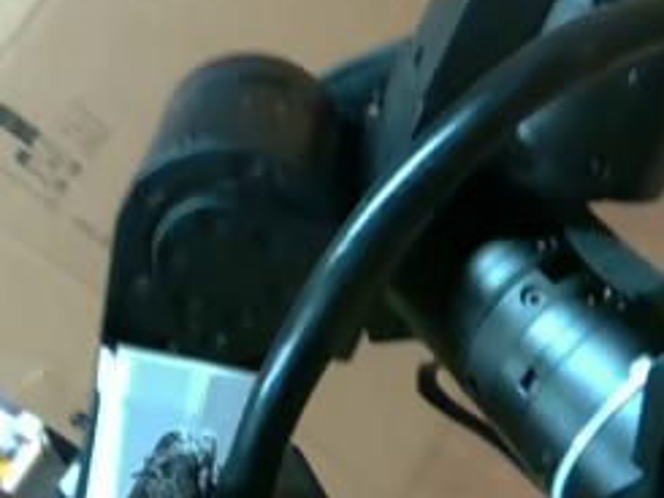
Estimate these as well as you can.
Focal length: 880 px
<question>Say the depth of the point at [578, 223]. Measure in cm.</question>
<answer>23.3</answer>
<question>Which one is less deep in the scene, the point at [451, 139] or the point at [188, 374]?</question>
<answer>point at [451, 139]</answer>
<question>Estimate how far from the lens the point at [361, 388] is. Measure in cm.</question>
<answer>106.0</answer>
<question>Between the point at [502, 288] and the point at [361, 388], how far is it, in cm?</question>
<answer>85.0</answer>
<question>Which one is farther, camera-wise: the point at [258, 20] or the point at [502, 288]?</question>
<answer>point at [258, 20]</answer>
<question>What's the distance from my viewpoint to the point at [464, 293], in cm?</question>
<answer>23.1</answer>
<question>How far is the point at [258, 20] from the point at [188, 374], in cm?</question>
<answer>81.2</answer>
